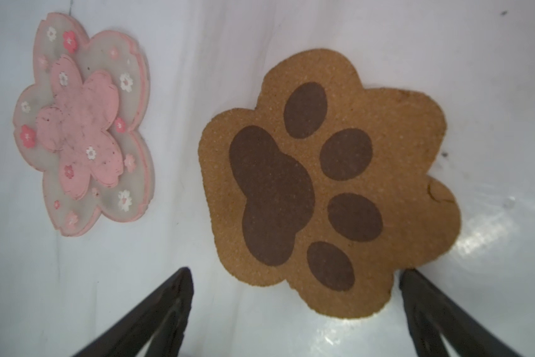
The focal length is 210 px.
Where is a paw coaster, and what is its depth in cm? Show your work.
Position in the image: (330, 211)
Edge pixels: (308, 50), (349, 317)
Apparent size = sqrt((349 - 308)^2 + (317 - 50)^2) = 270 px
Actual size ≈ 12.0 cm
Distance = focal length * actual size / apparent size = 210 * 12.0 / 270 = 9.3 cm
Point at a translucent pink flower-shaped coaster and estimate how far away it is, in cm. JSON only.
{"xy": [80, 110], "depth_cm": 15.6}
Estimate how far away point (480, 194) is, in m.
0.09
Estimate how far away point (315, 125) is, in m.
0.10
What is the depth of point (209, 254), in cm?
13.2
